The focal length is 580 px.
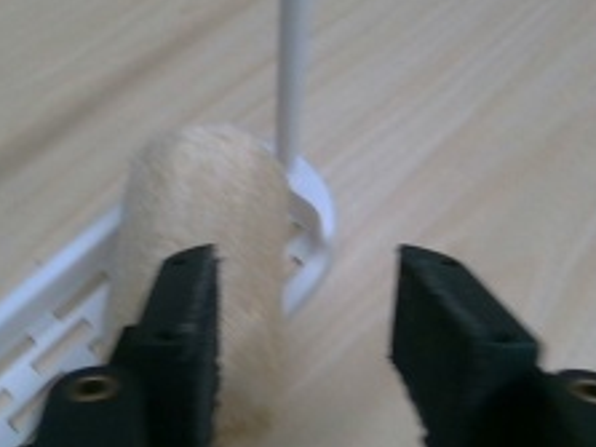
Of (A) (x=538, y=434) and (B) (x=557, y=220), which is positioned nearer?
(A) (x=538, y=434)

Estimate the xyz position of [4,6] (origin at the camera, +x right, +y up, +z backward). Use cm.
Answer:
(-13.5, 9.9, -26.2)

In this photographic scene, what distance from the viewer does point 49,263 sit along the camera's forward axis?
0.588ft

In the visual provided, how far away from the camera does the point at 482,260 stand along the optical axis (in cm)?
20.9

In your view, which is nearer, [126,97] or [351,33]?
[126,97]

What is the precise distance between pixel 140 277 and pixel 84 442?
0.09 m

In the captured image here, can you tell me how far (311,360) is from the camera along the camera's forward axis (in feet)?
0.60

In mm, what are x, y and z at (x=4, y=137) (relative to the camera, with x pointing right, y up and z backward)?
(-116, 34, -223)

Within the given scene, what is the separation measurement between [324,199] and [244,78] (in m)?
0.08

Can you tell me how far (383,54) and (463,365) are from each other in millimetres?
204

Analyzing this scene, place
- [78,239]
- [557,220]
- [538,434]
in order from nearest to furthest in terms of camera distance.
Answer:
[538,434] → [78,239] → [557,220]

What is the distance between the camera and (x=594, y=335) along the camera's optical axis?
19.7 cm

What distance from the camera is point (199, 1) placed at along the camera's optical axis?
0.27 meters

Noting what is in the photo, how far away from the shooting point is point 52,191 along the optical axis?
8.34 inches

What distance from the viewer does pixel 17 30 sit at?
0.832 feet

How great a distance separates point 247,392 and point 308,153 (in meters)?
0.11

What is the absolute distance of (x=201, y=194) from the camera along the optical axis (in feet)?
0.50

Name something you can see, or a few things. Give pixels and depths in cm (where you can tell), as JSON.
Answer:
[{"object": "thin white upright rod", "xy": [298, 46]}, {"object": "roll", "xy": [207, 220], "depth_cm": 14.7}]
